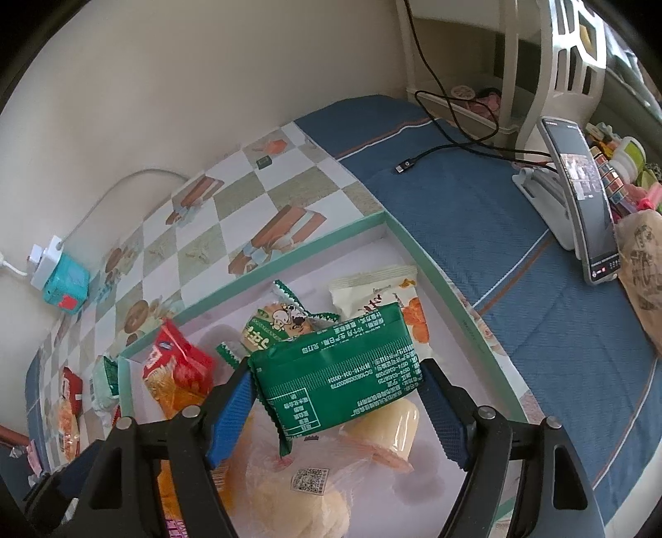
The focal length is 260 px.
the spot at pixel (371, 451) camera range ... 11 centimetres
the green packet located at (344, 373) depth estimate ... 10 centimetres
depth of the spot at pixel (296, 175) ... 27 centimetres
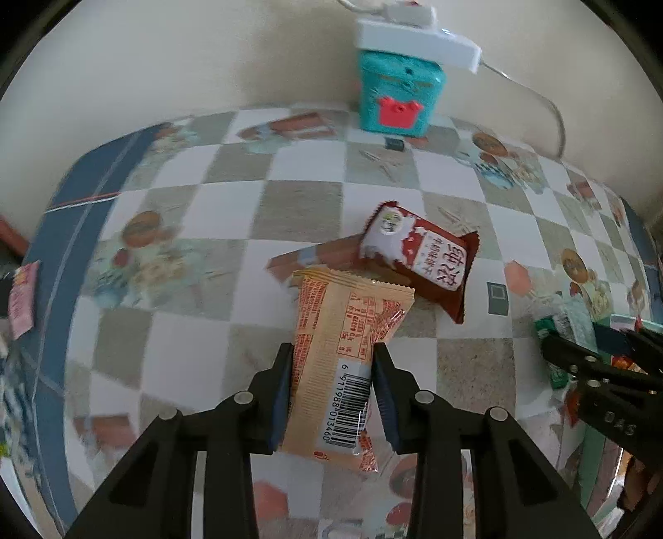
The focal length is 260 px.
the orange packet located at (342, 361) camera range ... 11 centimetres
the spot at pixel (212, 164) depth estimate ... 21 centimetres
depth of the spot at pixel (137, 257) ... 17 centimetres
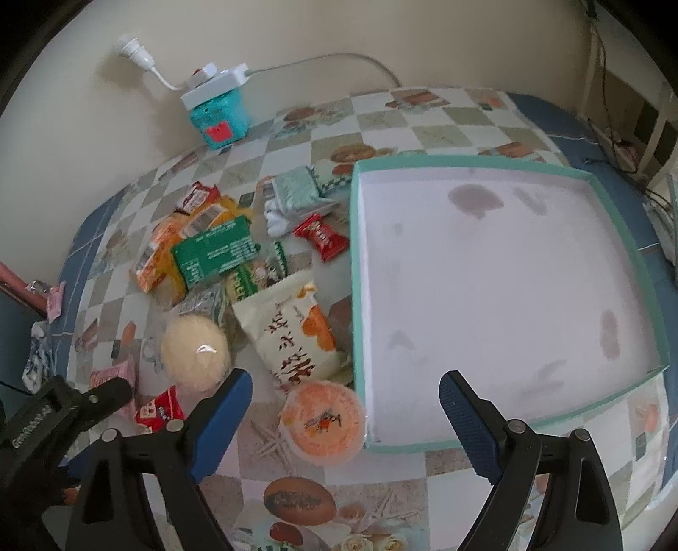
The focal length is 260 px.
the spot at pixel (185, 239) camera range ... 19 centimetres
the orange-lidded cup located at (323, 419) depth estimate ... 13 centimetres
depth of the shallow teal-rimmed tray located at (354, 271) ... 17 centimetres
